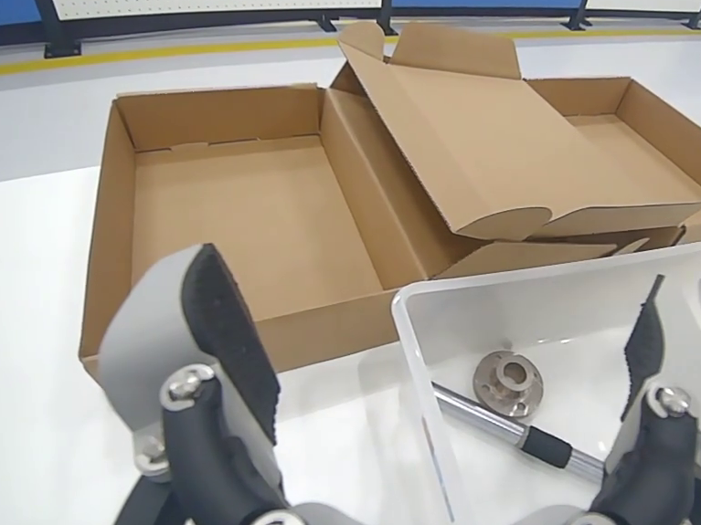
What's the minimum gripper opening that fits around the small round steel flange in centimetres?
5.6
What's the camera's distance to the small round steel flange in centimetres?
34.4
